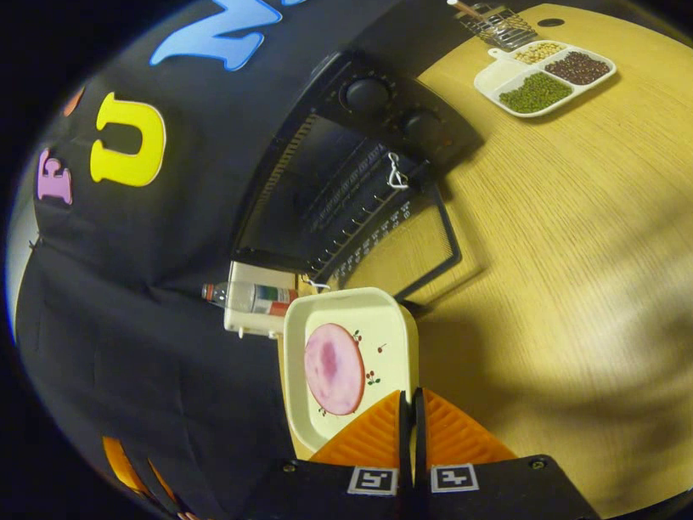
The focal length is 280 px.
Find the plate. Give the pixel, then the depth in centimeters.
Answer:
(351,355), 17.6 centimeters

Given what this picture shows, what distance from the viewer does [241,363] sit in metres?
1.16

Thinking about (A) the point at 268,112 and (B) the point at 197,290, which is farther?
(B) the point at 197,290

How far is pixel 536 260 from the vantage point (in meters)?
0.17

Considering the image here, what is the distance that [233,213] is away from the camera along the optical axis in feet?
2.42

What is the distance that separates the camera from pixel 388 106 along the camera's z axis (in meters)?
0.20

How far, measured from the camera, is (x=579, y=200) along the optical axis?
0.14 metres

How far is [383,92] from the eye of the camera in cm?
18.1

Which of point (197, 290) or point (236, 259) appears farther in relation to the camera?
point (197, 290)

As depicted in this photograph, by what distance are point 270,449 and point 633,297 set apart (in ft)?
4.26

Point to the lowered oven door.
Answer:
[406, 240]

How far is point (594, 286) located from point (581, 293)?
1.1 centimetres

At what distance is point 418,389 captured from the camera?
12.5cm

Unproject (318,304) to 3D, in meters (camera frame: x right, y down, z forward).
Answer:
(-0.022, 0.039, 0.210)

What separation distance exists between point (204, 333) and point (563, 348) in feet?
3.90

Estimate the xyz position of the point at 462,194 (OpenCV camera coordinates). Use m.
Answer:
(0.115, -0.079, 0.254)

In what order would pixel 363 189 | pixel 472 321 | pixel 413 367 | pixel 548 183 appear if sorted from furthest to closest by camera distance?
pixel 363 189 → pixel 472 321 → pixel 548 183 → pixel 413 367

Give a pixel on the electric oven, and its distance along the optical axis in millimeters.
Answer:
(338, 172), 386 millimeters

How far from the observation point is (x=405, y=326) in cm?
13.5

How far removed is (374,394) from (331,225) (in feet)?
0.99
